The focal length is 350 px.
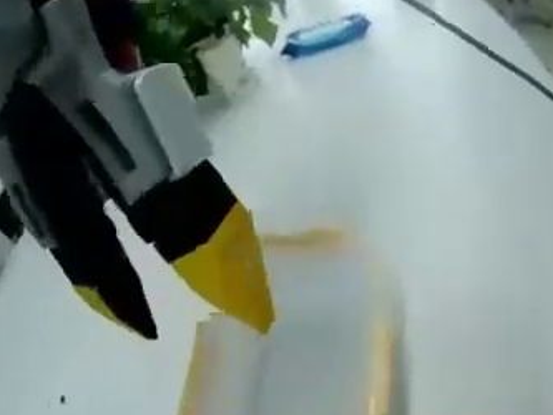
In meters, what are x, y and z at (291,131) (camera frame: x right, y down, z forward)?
(0.018, -0.100, 0.460)

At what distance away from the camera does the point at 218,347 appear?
0.905ft

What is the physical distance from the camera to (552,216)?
221 millimetres

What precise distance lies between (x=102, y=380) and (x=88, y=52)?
346 mm

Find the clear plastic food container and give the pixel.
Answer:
(321, 395)

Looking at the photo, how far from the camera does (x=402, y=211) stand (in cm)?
29.0

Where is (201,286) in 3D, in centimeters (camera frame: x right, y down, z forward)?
(-2.4, 2.4, 10.8)

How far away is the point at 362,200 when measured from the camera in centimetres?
32.0

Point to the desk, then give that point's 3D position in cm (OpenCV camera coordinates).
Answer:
(528, 248), at (18.8, 2.5, 21.4)

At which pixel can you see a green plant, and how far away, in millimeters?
[205, 20], 534 millimeters

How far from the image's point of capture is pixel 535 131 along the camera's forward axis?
288 millimetres

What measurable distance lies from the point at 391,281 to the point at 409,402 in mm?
94

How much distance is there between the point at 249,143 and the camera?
48.4cm

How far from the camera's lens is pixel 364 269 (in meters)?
0.267

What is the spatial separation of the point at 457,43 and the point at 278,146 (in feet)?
1.136

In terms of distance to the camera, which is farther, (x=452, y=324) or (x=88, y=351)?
(x=88, y=351)

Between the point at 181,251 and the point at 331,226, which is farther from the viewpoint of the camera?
the point at 331,226

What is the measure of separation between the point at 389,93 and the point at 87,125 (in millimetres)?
420

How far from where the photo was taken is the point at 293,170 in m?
0.397

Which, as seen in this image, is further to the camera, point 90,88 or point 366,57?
point 366,57
